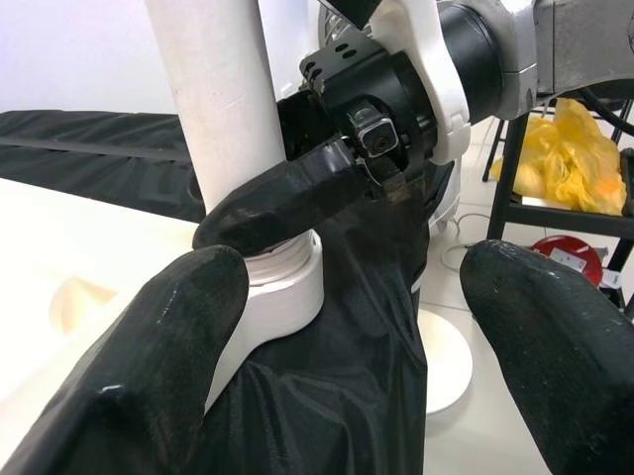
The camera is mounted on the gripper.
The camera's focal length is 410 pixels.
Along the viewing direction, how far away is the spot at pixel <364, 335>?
Around 18.1 cm
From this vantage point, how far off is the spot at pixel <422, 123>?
Around 13.8 cm
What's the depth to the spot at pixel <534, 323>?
Around 7.2 cm
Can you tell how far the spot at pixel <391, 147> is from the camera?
Around 13.9 cm
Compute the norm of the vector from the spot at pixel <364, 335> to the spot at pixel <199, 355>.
Around 11.9 cm
